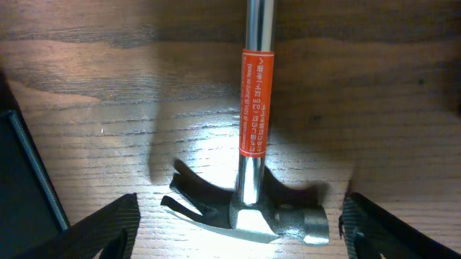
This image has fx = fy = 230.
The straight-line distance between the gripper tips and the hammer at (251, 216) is 1.0 cm.
